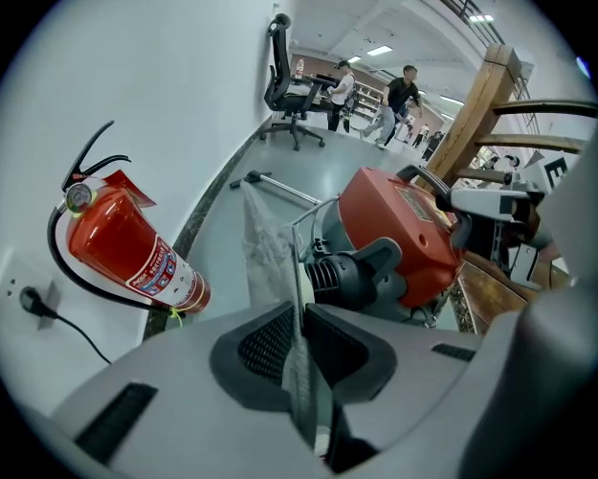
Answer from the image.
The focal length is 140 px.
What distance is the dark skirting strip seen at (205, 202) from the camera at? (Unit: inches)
Seen from the camera, the dark skirting strip seen at (205, 202) lies at a depth of 22.3 inches.

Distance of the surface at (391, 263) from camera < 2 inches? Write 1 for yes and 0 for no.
0

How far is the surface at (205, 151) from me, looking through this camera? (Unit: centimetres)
The depth of the surface at (205, 151) is 49.1 centimetres.

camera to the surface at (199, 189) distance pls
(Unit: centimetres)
Relative to the camera, the surface at (199, 189) sits at a depth of 52.0 centimetres.

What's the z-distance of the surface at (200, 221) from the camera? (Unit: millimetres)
The z-distance from the camera to the surface at (200, 221) is 546 millimetres.

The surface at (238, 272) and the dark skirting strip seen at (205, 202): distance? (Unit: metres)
The vector from the surface at (238, 272) to the dark skirting strip seen at (205, 202) has a length of 0.356 metres.

